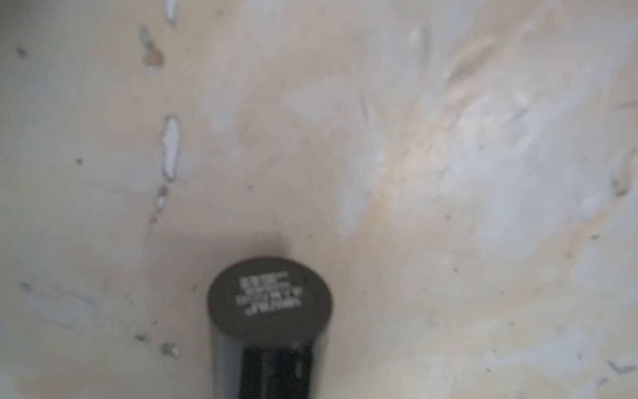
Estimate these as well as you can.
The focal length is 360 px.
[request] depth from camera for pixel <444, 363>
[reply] about 3.3 inches
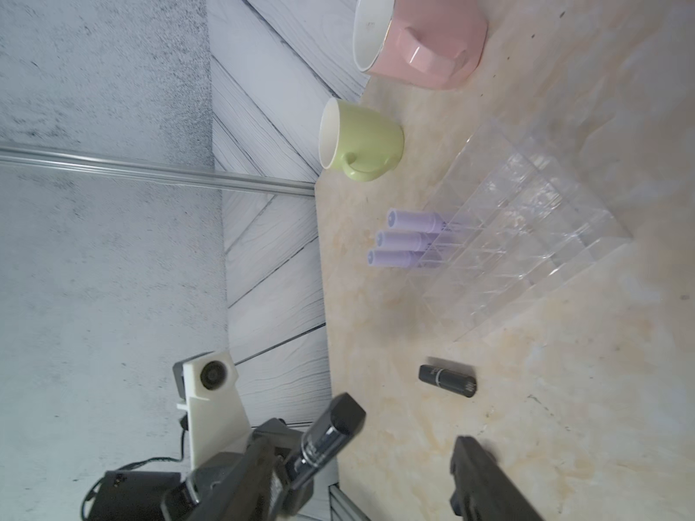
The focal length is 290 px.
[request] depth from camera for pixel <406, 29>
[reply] about 9.4 inches
